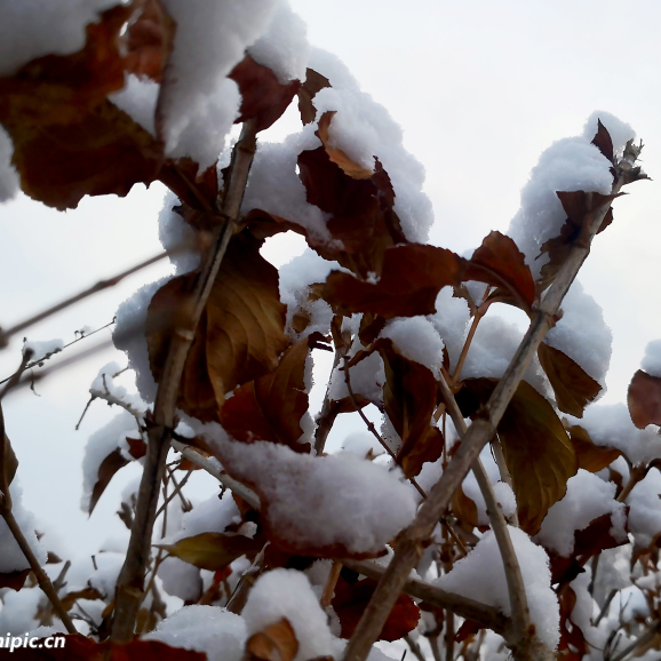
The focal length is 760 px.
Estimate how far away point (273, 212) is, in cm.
22.8
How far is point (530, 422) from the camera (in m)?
0.268
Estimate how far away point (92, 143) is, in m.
0.179
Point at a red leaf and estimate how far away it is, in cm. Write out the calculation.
Location: (397, 283)
Opposite edges: (327, 301), (461, 265)
Size in the image = √((461 − 327)² + (301 − 265)²) = 139 px
True size ≈ 4.0 cm
Distance = focal length × true size ÷ size in the image = 760 × 4.0 ÷ 139 = 21.9 cm
